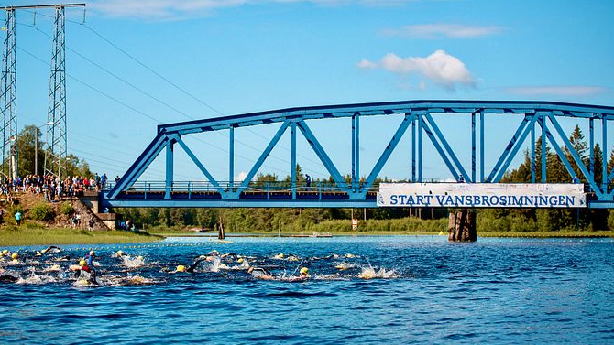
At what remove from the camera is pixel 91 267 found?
37.6m

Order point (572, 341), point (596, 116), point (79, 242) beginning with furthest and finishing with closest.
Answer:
1. point (596, 116)
2. point (79, 242)
3. point (572, 341)

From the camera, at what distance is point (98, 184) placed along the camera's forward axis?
77.2m

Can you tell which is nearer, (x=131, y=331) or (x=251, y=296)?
(x=131, y=331)

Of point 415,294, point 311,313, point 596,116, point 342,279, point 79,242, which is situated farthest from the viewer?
point 596,116

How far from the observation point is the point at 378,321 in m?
26.9

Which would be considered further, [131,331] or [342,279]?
[342,279]

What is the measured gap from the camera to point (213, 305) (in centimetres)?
3075

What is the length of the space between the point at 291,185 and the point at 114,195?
1649 centimetres

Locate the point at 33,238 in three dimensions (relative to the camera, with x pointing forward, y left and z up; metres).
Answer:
(64.24, 21.14, -5.10)

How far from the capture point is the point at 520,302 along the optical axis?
104ft

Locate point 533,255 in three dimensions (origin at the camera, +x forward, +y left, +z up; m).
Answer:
(61.17, -16.54, -6.08)

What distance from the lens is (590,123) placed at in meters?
79.5

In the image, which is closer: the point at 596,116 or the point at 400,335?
the point at 400,335

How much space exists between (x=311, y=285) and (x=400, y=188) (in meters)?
35.9

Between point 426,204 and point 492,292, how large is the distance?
1469 inches

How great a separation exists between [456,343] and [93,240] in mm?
51472

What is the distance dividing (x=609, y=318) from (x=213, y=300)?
47.0 ft

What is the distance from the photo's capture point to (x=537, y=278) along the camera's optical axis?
136 feet

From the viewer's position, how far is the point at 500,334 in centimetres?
2443

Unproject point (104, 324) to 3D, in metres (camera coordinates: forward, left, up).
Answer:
(25.78, 6.29, -4.71)

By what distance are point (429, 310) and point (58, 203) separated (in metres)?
52.7

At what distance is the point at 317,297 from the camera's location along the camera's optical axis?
33.0 m
